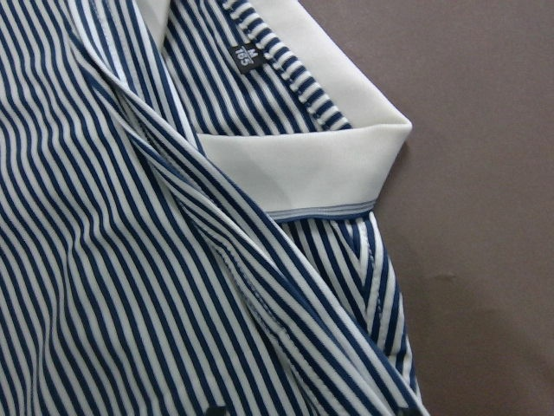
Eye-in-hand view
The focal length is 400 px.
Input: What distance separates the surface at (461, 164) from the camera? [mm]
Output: The surface at (461, 164) sits about 172 mm away.
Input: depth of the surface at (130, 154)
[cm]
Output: Approximately 18.8 cm.
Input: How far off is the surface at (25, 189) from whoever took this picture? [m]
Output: Around 0.196 m.
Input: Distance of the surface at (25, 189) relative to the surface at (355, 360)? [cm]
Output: 17.3 cm
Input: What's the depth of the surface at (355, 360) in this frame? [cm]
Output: It's about 14.9 cm away.
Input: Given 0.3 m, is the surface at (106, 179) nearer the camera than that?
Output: Yep.
